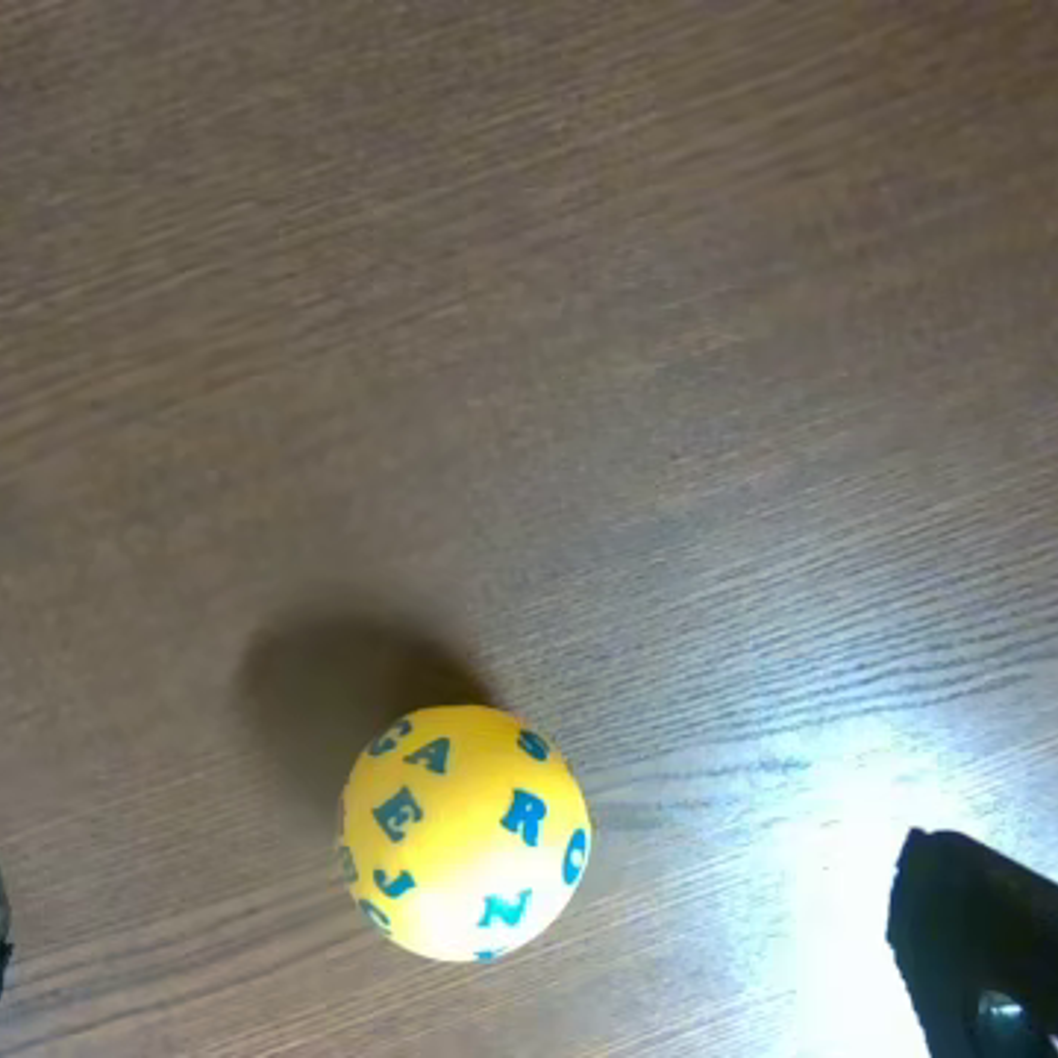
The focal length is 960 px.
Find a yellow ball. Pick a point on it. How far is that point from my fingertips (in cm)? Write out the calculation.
Where the fingertips would meet: at (456, 876), depth ≈ 9.5 cm
Yellow ball: at (462, 824), depth ≈ 22.7 cm
Forward = object depth − fingertip depth = 22.7 − 9.5 = 13.2 cm
Right of the fingertips ≈ 0.1 cm
Down from the fingertips ≈ 3.6 cm
Total distance = √(forward² + right² + down²) = √(13.2² + 0.1² + 3.6²) = 13.7 cm
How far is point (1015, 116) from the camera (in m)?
0.275
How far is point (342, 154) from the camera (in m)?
0.258
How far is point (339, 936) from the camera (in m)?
0.293
